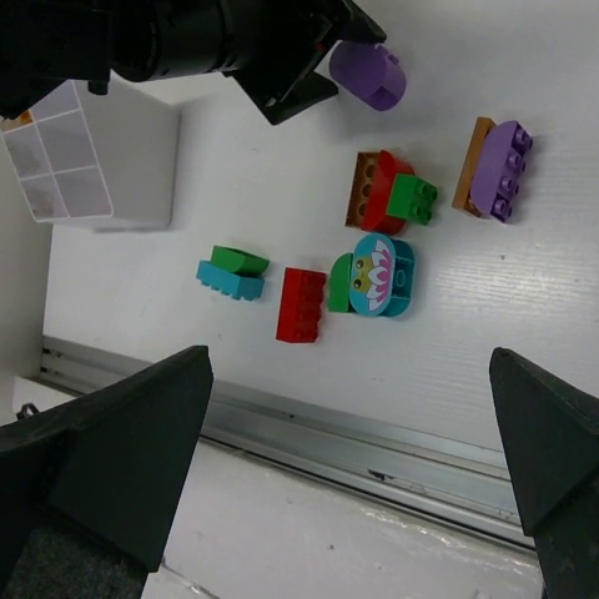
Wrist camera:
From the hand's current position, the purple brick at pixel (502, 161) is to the right.
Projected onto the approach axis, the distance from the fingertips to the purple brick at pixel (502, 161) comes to 0.19 metres.
